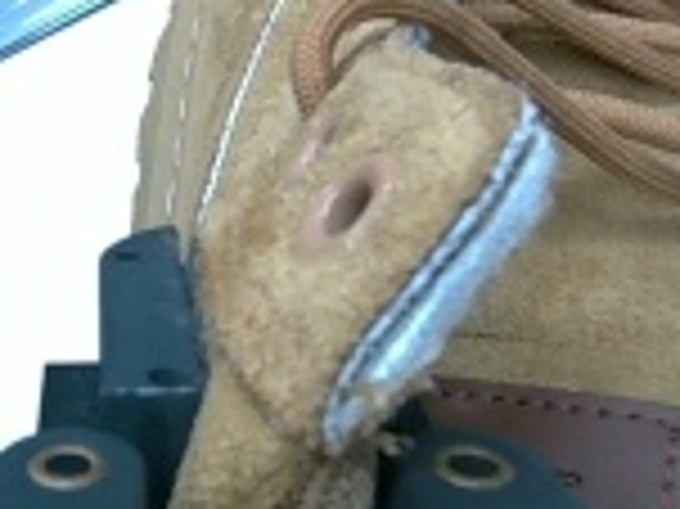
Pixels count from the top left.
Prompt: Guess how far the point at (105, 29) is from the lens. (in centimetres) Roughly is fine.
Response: 46 cm.

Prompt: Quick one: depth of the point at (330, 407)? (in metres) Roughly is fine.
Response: 0.07 m.

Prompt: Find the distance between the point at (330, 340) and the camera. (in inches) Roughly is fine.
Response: 3 in.

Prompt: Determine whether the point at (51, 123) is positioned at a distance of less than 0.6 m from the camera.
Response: Yes.

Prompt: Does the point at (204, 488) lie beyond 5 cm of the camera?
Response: Yes.

